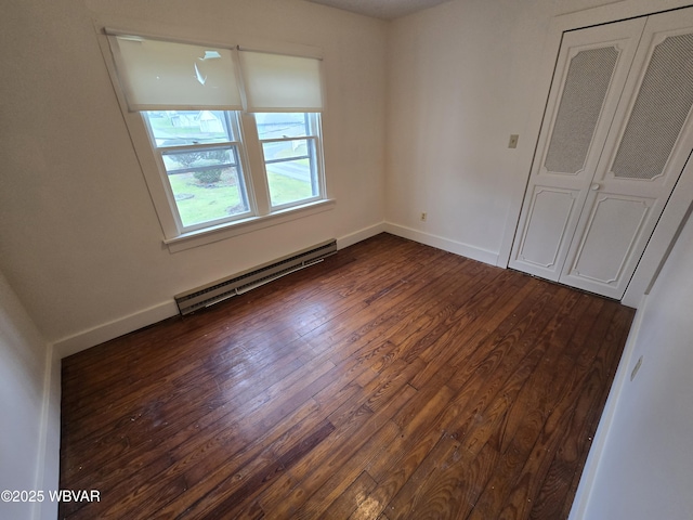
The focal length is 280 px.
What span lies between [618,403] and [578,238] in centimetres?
152

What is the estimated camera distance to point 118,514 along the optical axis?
3.96ft

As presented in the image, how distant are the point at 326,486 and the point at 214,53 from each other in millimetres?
2782

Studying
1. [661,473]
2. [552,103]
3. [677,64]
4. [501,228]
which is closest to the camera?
[661,473]

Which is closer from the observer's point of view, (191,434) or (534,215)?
(191,434)

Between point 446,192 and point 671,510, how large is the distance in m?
2.96

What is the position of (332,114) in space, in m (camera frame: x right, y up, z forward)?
(-0.14, 1.51, 2.94)

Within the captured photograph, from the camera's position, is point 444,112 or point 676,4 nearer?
point 676,4

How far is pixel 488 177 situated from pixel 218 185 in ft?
8.39

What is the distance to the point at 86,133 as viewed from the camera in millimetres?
1769

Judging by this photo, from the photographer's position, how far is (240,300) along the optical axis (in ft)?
8.64

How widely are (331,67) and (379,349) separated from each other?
266cm

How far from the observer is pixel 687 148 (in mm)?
1866

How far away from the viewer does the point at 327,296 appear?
2.64 metres

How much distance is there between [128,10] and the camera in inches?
67.7

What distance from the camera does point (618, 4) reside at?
6.15 ft

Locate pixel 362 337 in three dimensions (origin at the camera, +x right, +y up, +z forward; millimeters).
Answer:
(118, -581, 2125)

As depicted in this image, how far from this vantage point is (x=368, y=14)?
282 cm

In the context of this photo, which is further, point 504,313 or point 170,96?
point 504,313

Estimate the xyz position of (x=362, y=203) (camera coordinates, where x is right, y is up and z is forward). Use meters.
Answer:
(0.20, 0.73, 3.62)

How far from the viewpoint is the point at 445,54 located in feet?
8.98

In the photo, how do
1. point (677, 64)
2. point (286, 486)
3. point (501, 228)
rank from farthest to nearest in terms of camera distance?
point (501, 228) > point (677, 64) > point (286, 486)

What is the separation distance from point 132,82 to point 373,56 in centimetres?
235
